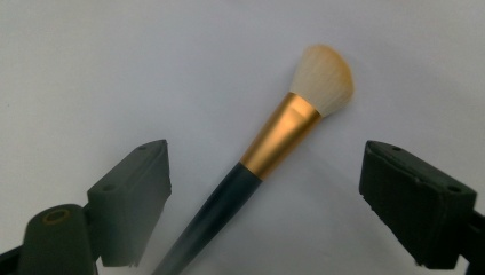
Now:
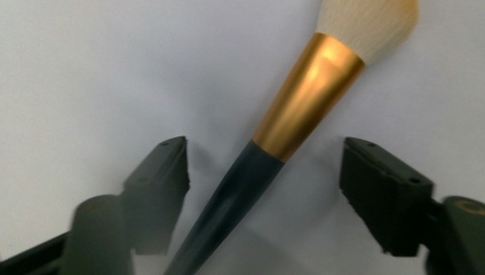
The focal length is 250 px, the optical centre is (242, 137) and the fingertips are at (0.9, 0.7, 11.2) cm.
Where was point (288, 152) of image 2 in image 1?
[265, 173]
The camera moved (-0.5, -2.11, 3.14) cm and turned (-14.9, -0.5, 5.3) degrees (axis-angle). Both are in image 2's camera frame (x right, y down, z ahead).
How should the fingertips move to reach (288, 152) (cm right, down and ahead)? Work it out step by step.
Match in image 1: (265, 173)
Lens distortion: small
With the camera's turn undone = (265, 173) rotated by (14.9, 0.5, -5.3) degrees = (267, 105)
Disparity in y = 105 - 152 = -47 px
Pixels from centre = 105 - 137 = -32 px
Depth = (focal length * move down - pixels from centre * move ahead) / disparity = (250 * (-2.11) - (-32) * 3.14) / (-47) = (-527.5 - (-100.48)) / (-47) = -427.02 / (-47) = 9.1 cm
Right of the camera = (x - centre x) * depth / focal length = (288 - 242) * 9.1 / 250 = 1.7 cm
Down from the camera = (y - centre y) * depth / focal length = (152 - 137) * 9.1 / 250 = 0.5 cm
Offset = (right, down, depth) - fingertips = (1.7, 0.5, 9.1) - (0.9, 0.7, 11.2) = (0.8, -0.2, -2.1) cm
Between the fingers? yes
